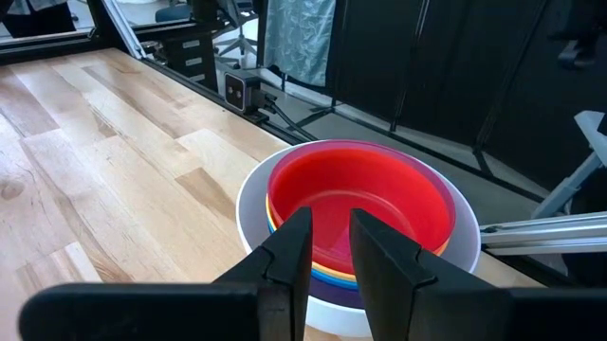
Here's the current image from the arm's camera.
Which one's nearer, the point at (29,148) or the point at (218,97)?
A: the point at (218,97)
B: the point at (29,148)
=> B
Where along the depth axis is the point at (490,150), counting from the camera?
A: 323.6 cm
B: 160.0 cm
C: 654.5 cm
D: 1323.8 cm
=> B
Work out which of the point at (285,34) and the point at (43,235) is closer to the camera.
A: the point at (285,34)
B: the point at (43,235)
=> B
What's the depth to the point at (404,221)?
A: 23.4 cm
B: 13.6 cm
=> A
